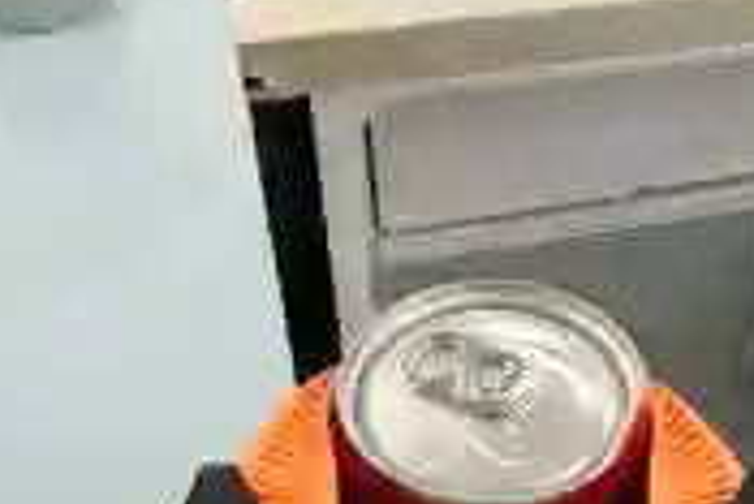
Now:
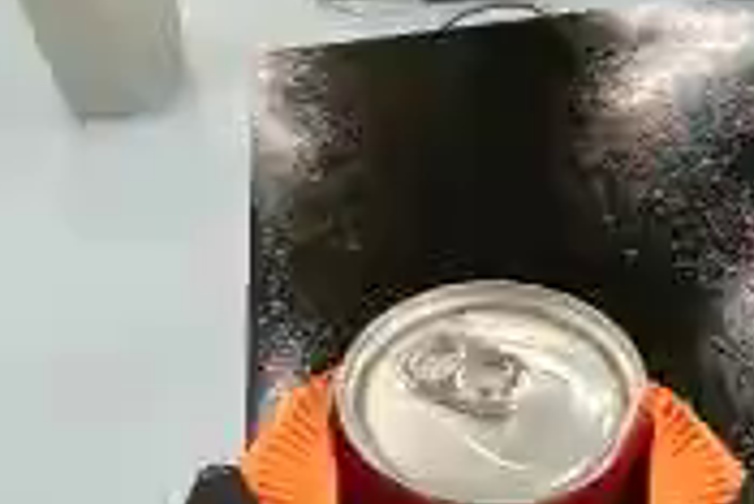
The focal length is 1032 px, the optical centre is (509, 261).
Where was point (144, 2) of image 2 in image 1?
out of view
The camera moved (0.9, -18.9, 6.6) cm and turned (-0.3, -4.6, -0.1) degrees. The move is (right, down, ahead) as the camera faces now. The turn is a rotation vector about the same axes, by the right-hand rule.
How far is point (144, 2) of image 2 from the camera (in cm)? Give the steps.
Match in image 1: out of view, so can't triangulate
Estimated depth: about 204.8 cm
